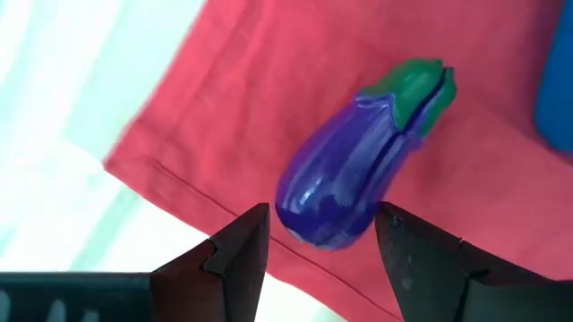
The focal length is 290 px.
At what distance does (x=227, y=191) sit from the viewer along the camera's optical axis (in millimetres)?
119

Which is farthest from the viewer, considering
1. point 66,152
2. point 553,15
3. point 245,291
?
point 66,152

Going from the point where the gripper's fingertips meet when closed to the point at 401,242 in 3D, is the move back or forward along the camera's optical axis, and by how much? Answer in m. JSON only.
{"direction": "back", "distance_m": 0.031}

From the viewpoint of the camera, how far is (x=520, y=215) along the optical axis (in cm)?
11.4

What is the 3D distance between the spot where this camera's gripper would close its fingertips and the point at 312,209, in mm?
17

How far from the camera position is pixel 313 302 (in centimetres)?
12.7

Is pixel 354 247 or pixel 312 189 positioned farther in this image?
pixel 354 247

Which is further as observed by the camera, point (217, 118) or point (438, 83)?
point (217, 118)

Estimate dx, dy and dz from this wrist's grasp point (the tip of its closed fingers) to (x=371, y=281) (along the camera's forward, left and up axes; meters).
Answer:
(0.013, -0.025, -0.031)

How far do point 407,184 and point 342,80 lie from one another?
0.048 m

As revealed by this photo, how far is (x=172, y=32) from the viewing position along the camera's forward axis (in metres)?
0.113

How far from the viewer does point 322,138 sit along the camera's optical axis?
98mm

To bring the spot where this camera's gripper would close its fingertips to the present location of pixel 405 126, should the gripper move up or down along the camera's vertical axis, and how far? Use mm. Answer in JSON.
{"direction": "up", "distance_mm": 31}

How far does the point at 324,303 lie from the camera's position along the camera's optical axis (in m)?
0.125

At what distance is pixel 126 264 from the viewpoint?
5.07 inches

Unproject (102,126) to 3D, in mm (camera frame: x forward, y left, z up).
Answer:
(120, 78, 16)

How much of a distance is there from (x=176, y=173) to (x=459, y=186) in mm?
114

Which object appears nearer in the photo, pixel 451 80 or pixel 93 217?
pixel 451 80

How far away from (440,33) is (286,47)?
0.057m

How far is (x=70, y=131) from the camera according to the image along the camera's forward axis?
0.122 meters

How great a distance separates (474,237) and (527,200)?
0.024 meters

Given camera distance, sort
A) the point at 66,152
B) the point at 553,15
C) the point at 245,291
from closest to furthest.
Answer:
the point at 245,291, the point at 553,15, the point at 66,152

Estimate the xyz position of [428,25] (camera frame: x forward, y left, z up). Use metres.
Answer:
(0.105, -0.051, 0.051)

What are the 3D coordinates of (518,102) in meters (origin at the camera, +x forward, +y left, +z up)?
(0.108, -0.087, 0.023)

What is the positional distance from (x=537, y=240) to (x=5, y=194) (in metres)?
0.227

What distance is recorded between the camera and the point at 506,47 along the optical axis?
0.106m

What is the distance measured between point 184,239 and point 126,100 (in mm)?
63
